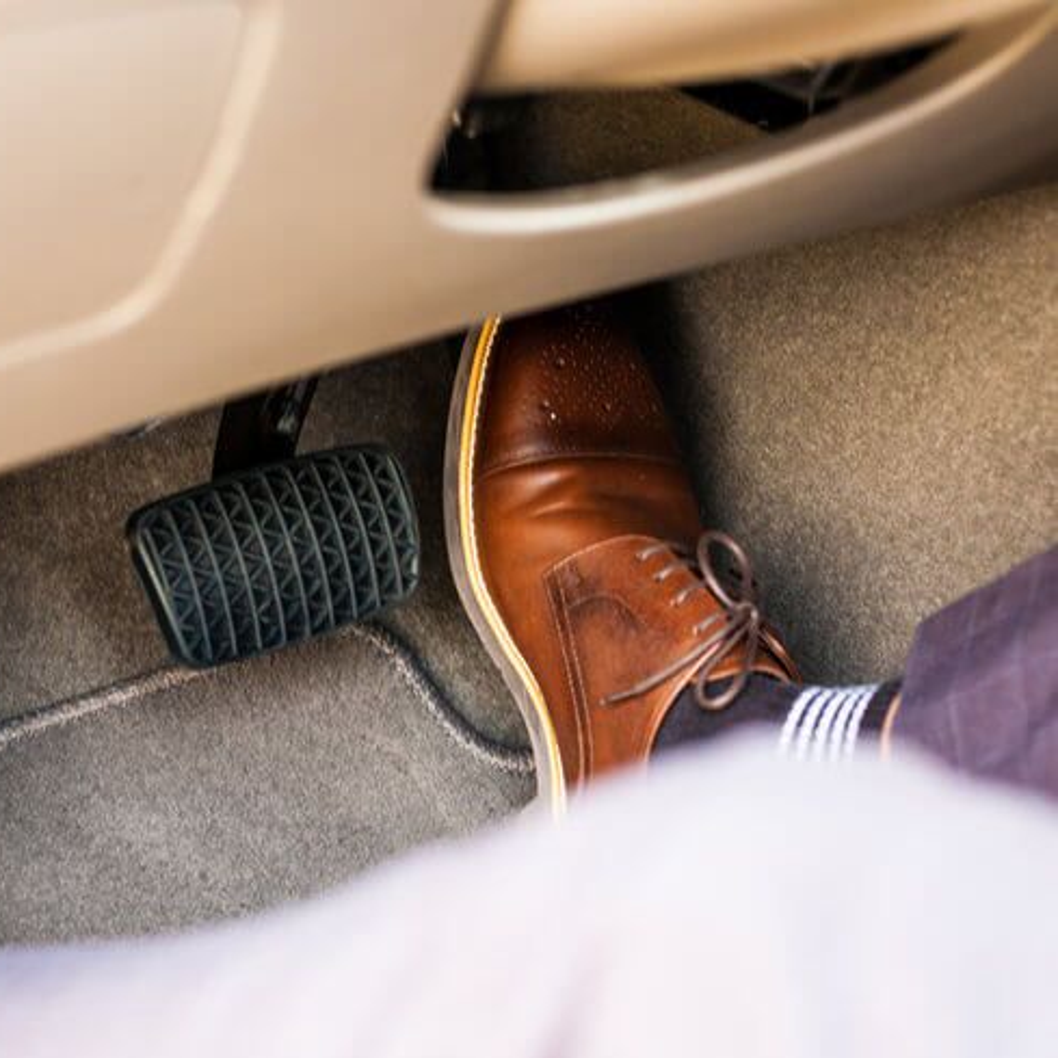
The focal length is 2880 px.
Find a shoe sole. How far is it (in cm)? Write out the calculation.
Position in the image: (474, 567)
Edges: (466, 338), (552, 814)
Size in the image = √((552 − 466)² + (814 − 338)²) = 484 px
Real size ≈ 21.1 cm
Distance from the camera = focal length × real size ÷ size in the image = 2880 × 21.1 ÷ 484 = 125.6 cm
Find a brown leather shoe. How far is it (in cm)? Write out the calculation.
Position in the image: (589, 544)
Edges: (520, 319), (650, 751)
Size in the image = √((650 − 520)² + (751 − 319)²) = 451 px
Real size ≈ 19.6 cm
Distance from the camera = focal length × real size ÷ size in the image = 2880 × 19.6 ÷ 451 = 125.2 cm
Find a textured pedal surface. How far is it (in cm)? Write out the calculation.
Position in the image: (278, 552)
Edges: (148, 593), (414, 513)
Size in the image = √((414 − 148)² + (593 − 513)²) = 278 px
Real size ≈ 11.4 cm
Distance from the camera = focal length × real size ÷ size in the image = 2880 × 11.4 ÷ 278 = 118.1 cm
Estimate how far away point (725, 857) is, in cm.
72.0
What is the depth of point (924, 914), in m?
0.718
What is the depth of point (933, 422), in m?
1.173
